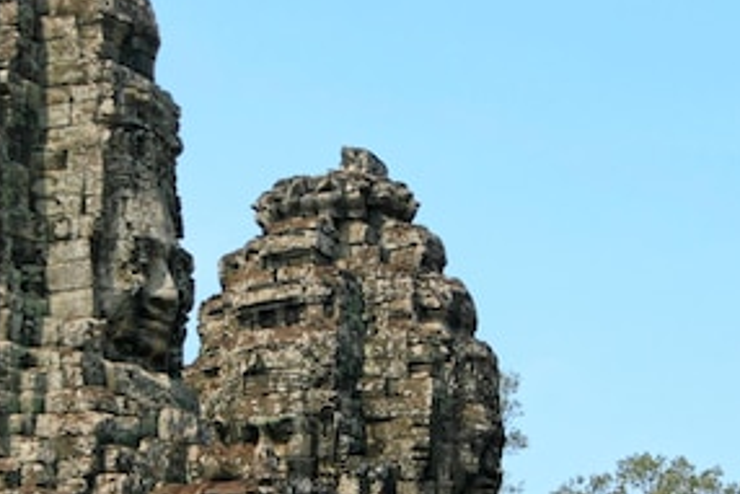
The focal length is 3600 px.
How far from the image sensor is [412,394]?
49378 millimetres

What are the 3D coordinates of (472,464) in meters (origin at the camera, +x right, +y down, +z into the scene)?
(1.41, 3.00, 49.67)

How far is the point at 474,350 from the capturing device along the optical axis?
5087cm

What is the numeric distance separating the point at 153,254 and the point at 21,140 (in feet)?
5.62

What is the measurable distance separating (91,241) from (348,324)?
14025mm

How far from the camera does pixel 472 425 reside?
164 ft

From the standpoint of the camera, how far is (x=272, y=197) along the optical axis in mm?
50929

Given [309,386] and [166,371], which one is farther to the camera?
[309,386]

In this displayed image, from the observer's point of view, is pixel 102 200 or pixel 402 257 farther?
pixel 402 257

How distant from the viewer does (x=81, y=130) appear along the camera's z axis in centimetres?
3533

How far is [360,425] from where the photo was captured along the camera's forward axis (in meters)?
48.8

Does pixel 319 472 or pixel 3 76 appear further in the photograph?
pixel 319 472

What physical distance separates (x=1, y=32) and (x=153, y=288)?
2.95 m

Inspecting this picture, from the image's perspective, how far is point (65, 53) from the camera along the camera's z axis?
3566 centimetres

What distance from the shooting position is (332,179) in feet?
170

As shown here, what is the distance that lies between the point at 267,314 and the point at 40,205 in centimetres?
1349

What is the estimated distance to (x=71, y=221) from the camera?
3493 centimetres

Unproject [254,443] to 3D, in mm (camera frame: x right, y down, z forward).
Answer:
(-1491, 2546, 46568)

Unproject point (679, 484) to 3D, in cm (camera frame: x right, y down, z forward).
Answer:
(643, 495, 7476)

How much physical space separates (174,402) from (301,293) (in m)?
13.2

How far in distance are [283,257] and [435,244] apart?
12.1ft
